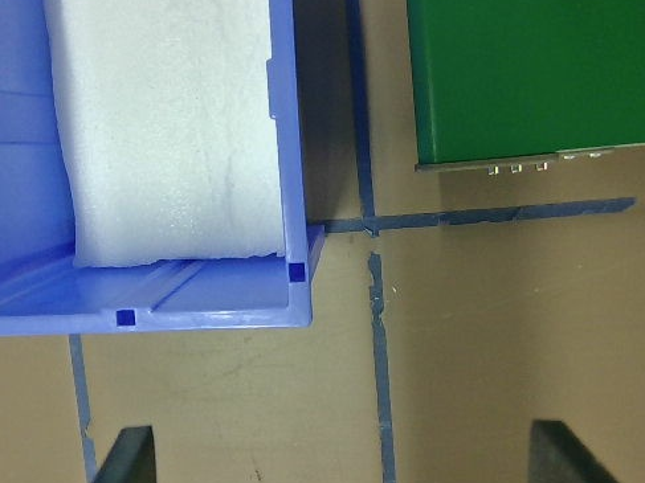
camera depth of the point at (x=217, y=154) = 42 cm
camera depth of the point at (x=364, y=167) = 45 cm
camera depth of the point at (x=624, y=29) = 36 cm
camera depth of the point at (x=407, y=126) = 44 cm
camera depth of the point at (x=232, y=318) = 33 cm
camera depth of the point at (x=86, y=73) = 42 cm
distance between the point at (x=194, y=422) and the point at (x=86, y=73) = 28 cm
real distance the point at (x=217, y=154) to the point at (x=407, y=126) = 14 cm
